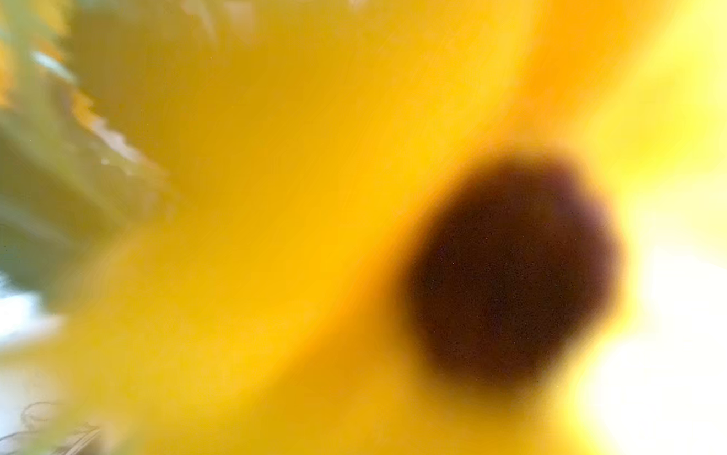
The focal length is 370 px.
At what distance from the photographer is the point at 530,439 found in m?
0.068

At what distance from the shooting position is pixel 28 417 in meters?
0.100

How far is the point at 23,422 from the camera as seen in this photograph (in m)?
0.099

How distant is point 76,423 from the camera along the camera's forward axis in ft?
0.333

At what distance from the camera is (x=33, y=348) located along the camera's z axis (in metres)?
0.110

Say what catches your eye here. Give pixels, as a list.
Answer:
- blurred sunflower (381,252)
